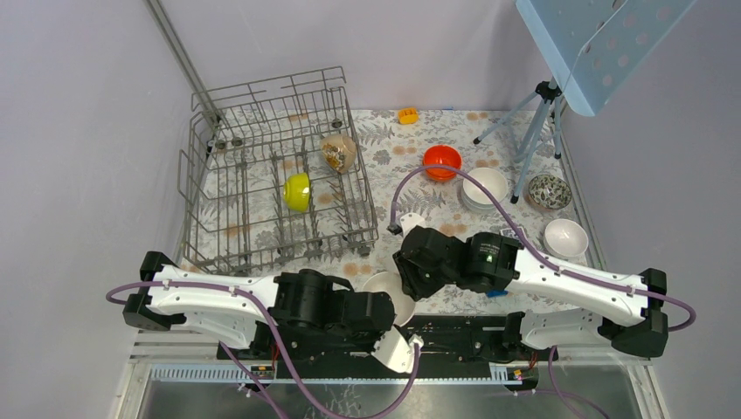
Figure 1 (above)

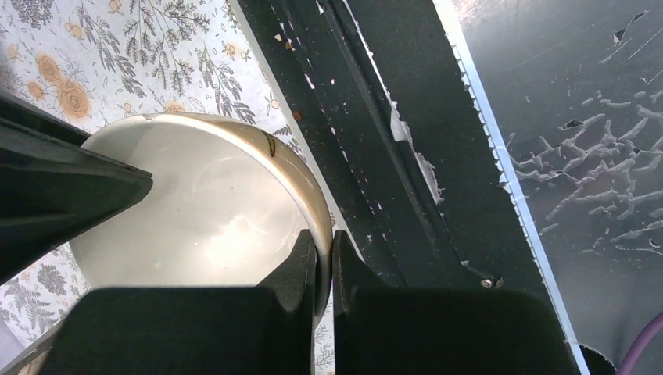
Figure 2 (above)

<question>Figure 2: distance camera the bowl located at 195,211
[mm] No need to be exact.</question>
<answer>181</answer>
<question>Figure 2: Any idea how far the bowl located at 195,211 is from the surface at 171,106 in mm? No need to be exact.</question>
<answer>217</answer>
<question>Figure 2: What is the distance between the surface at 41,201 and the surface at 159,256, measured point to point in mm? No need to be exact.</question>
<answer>70</answer>
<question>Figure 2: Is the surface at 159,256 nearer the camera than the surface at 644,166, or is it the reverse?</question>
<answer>surface at 159,256</answer>
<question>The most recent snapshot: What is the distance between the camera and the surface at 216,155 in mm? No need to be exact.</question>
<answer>166</answer>
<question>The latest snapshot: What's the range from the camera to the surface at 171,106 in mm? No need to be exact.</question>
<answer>350</answer>
